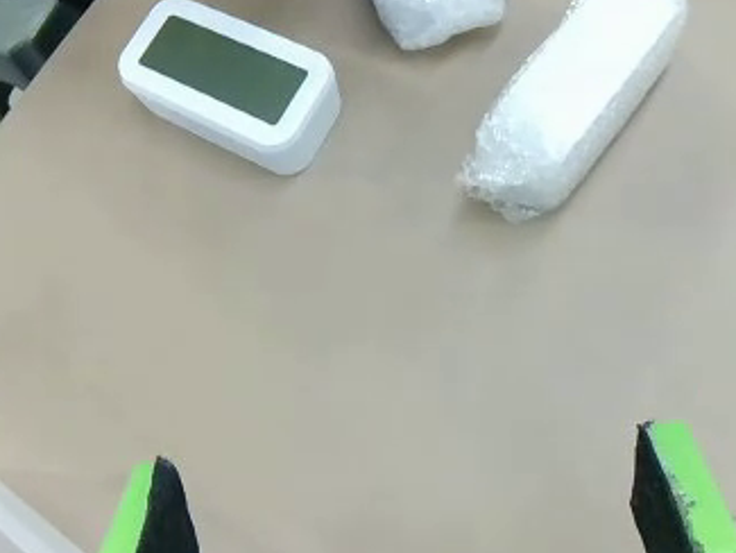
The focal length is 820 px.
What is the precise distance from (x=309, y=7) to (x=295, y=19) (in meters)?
0.01

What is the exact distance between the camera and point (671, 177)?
1.574 feet

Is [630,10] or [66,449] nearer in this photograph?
[630,10]

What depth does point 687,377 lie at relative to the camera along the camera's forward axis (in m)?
0.45

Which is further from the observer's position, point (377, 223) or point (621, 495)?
point (377, 223)

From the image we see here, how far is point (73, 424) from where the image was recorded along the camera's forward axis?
487mm

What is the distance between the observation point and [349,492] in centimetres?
45.8

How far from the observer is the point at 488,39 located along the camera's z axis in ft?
1.70

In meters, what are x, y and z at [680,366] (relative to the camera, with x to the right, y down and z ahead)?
(0.181, 0.053, 0.451)

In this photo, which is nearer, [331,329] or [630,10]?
[630,10]

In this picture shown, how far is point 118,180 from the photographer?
52.6cm

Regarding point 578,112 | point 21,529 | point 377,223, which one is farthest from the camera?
point 377,223

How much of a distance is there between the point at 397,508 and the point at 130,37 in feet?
1.22

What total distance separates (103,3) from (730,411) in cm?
51.4

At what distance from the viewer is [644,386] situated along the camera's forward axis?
451mm

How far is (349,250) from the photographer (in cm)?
49.4

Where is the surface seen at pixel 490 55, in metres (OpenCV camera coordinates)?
(0.080, -0.143, 0.516)

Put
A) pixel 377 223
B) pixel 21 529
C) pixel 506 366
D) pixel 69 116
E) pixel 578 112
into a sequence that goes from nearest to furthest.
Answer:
1. pixel 21 529
2. pixel 578 112
3. pixel 506 366
4. pixel 377 223
5. pixel 69 116

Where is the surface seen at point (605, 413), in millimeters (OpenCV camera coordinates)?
(135, 79, 450)

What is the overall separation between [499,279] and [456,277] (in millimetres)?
25

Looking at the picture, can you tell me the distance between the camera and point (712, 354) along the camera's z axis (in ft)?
1.48

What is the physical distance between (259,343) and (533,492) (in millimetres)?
183

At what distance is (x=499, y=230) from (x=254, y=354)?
0.16m
